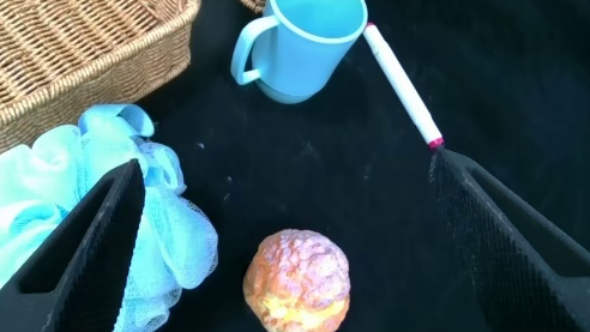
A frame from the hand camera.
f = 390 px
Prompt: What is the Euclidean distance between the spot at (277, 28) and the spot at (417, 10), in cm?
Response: Estimated: 27.5 centimetres.

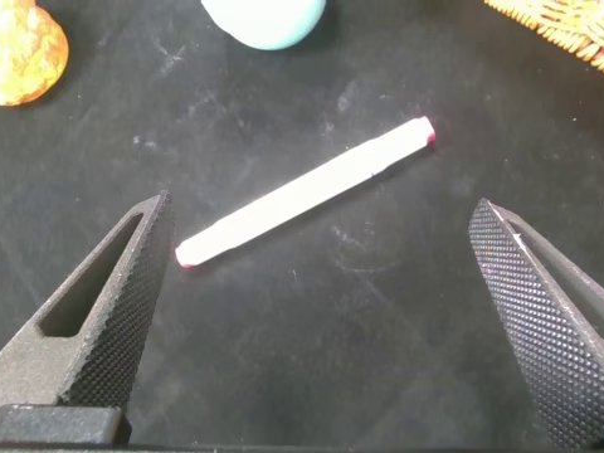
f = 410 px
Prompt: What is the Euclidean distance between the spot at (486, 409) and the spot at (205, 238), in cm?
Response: Estimated: 16.6 centimetres.

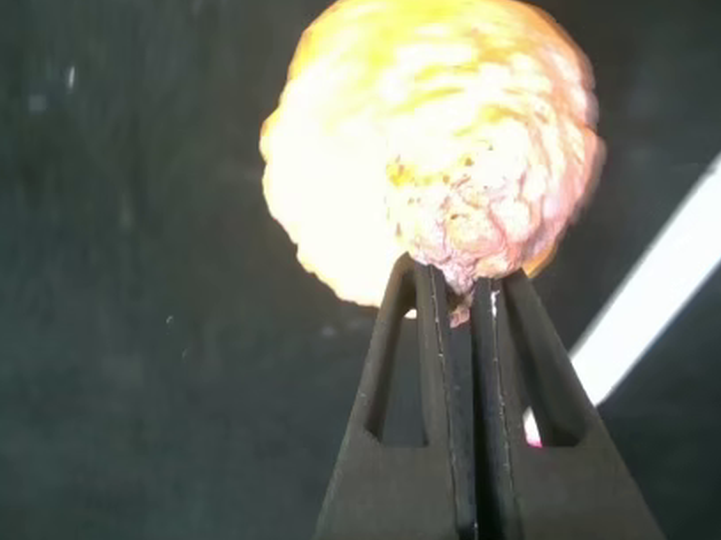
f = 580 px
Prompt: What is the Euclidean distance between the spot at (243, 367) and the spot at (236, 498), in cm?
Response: Estimated: 6.7 centimetres.

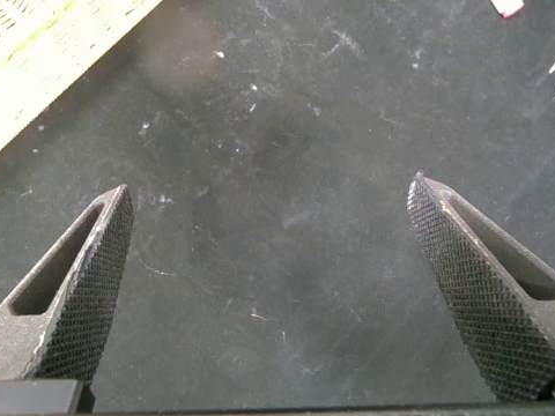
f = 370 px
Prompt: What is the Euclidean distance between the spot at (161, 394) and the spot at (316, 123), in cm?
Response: Estimated: 22.0 centimetres.

